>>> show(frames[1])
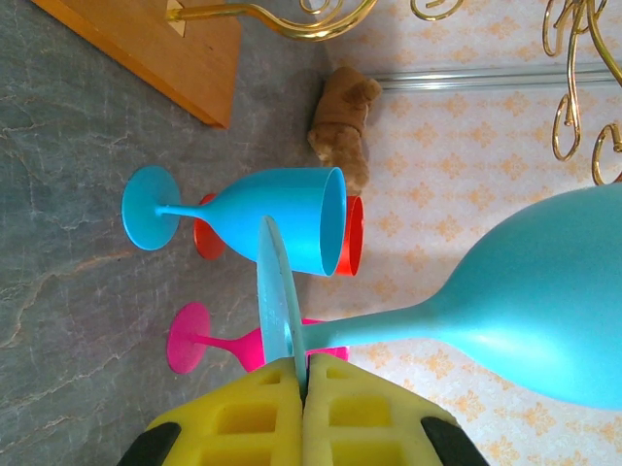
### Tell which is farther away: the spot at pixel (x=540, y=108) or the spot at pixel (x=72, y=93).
The spot at pixel (x=540, y=108)

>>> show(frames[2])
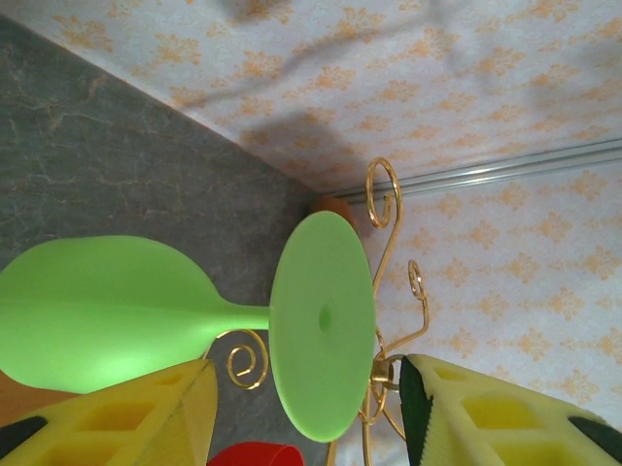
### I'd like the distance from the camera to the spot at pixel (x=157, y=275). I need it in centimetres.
16.6 cm

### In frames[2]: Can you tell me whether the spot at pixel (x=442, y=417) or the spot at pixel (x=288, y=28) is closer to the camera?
The spot at pixel (x=442, y=417)

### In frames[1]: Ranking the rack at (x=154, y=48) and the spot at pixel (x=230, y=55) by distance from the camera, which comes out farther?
The spot at pixel (x=230, y=55)

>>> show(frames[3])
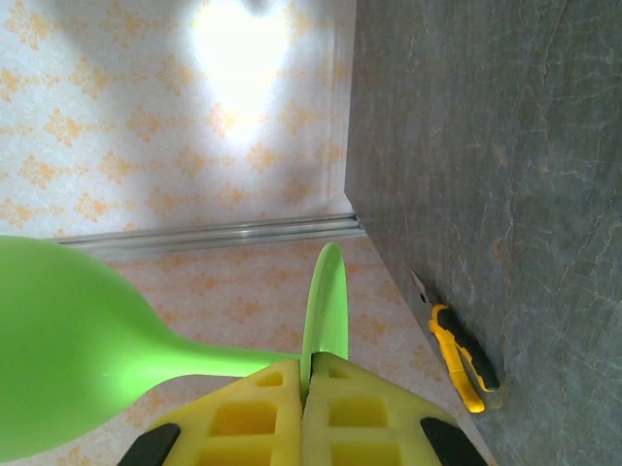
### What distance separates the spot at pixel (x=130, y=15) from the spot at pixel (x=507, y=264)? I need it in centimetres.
57.8 cm

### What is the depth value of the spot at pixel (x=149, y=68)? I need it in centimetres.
57.6 cm

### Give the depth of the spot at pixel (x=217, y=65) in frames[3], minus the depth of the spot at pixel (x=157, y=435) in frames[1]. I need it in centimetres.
53.1 cm

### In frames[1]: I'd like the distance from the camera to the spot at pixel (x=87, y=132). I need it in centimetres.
26.9 cm

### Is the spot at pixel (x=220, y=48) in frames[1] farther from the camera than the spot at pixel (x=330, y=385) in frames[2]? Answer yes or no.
Yes

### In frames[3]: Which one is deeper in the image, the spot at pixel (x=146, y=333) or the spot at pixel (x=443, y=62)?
The spot at pixel (x=443, y=62)

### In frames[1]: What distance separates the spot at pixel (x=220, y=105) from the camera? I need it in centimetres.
39.5 cm

